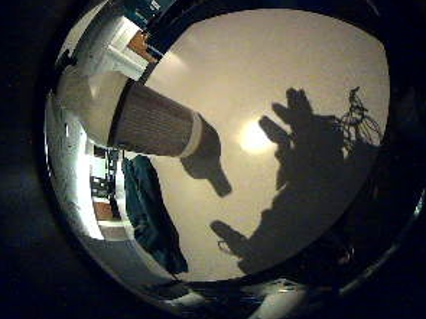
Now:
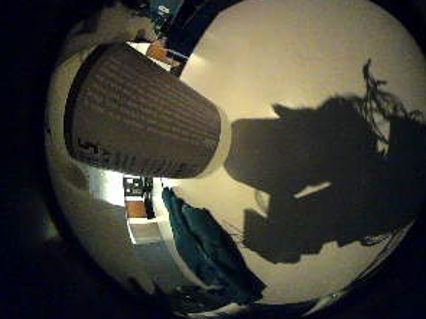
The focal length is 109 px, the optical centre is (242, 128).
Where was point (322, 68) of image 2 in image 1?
[208, 67]
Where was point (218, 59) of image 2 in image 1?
[175, 63]
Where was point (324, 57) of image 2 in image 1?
[212, 61]
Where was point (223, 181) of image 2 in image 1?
hidden
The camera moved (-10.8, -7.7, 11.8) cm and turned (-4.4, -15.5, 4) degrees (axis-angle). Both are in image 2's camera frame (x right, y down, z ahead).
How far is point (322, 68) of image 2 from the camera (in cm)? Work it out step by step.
Match in image 1: (208, 67)
Lens distortion: too large to triangulate
Depth by eye: about 8.7 cm
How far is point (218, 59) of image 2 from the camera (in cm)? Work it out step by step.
Match in image 1: (175, 63)
Lens distortion: too large to triangulate
Depth by eye: about 22.4 cm
